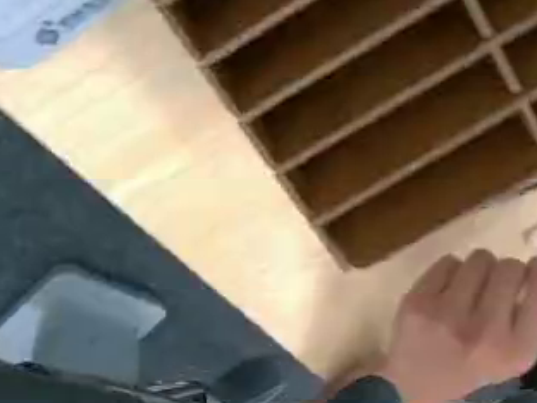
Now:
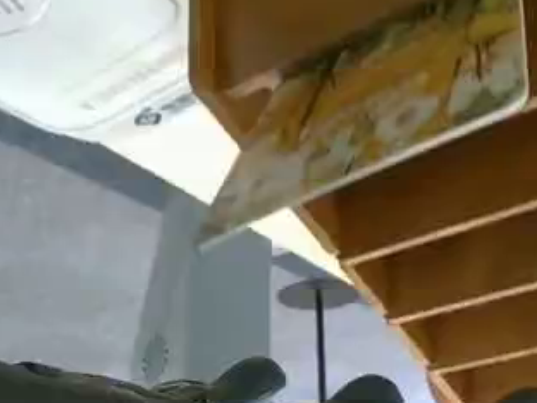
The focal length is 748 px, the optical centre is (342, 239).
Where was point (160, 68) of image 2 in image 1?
out of view
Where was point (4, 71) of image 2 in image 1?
out of view
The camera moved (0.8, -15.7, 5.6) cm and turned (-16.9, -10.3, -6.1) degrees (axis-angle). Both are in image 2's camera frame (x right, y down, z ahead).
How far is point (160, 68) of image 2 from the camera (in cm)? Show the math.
Match in image 1: out of view, so can't triangulate
Depth: about 22.2 cm
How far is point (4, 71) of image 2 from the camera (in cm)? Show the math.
Match in image 1: out of view, so can't triangulate
Depth: about 21.6 cm
